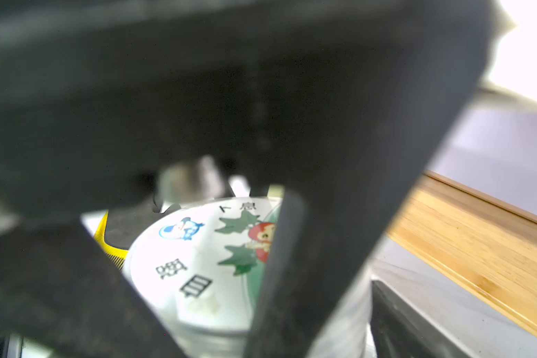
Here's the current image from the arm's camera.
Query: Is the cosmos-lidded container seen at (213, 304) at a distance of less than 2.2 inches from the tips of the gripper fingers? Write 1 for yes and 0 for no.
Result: 1
